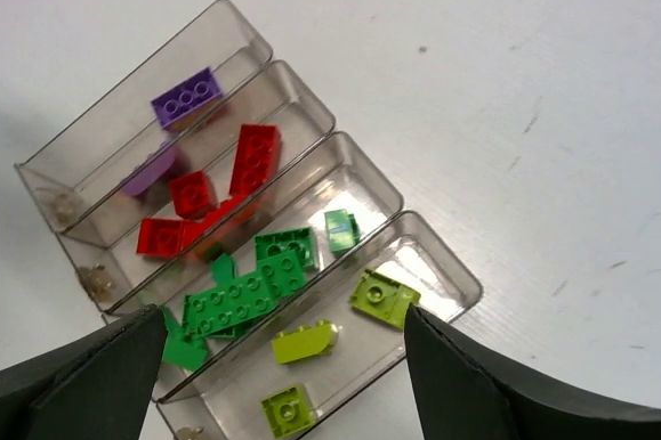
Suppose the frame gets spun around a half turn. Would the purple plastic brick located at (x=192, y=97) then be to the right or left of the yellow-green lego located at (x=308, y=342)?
Right

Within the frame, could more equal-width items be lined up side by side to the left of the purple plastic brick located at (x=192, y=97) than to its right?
No

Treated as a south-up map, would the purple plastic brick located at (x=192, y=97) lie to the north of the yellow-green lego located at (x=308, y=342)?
No

